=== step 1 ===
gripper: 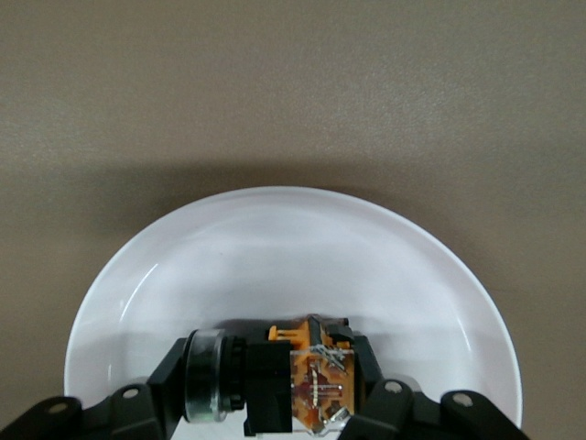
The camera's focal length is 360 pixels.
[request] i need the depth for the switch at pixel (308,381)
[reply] 13.1 cm.
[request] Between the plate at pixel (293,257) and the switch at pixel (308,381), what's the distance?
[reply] 4.8 cm.
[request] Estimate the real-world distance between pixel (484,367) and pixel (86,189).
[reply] 18.5 cm.
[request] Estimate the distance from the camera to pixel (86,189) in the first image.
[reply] 15.2 cm.
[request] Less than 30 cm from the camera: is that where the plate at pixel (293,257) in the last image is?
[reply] Yep.
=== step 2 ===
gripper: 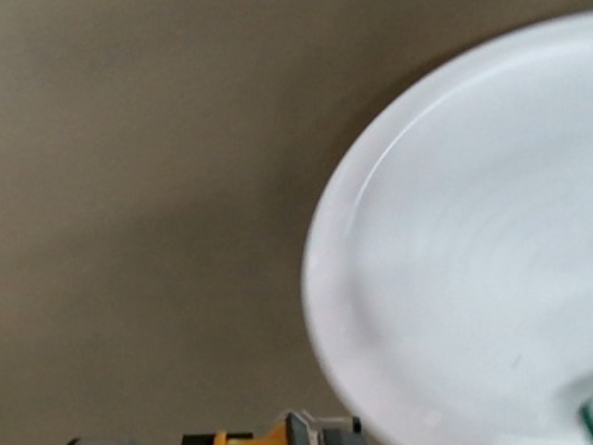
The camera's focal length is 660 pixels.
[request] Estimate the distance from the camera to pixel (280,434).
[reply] 14.7 cm.
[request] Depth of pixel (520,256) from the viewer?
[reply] 23.0 cm.
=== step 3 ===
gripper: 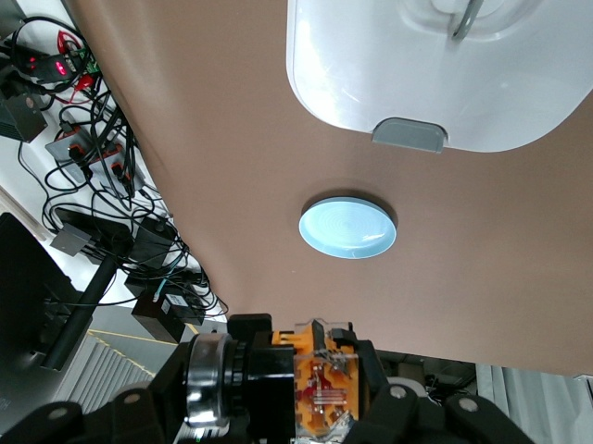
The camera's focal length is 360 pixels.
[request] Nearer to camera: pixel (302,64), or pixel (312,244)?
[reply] Pixel (302,64).
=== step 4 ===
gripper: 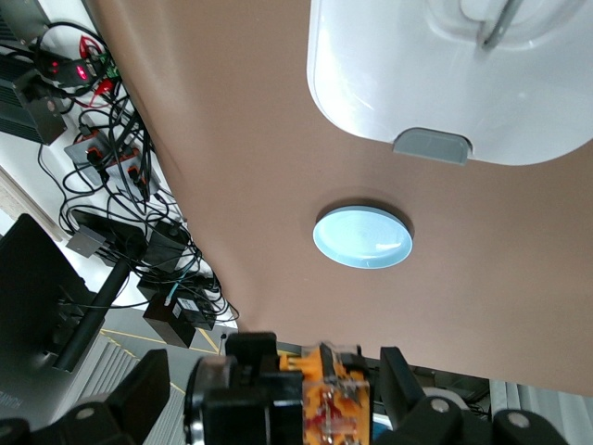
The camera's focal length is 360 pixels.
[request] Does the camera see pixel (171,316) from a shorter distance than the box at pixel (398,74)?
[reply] Nope.
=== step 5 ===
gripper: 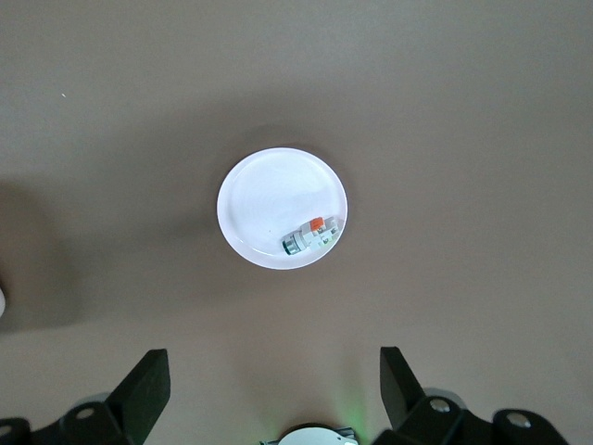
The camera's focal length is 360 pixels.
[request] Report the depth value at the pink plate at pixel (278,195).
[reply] 51.4 cm.
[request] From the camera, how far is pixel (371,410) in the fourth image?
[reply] 16.8 cm.
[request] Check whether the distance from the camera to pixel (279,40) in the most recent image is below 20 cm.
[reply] Nope.
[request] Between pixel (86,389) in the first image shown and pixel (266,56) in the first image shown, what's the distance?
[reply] 15.8 cm.
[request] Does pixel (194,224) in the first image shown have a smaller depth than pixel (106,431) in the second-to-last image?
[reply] Nope.
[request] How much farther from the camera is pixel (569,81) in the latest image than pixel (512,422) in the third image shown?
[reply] 37.4 cm.
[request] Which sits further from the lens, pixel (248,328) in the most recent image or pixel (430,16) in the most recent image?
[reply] Pixel (248,328) in the most recent image.
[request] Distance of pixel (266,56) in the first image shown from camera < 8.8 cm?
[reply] Nope.
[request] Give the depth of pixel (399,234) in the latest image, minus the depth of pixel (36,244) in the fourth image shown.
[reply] -17.5 cm.
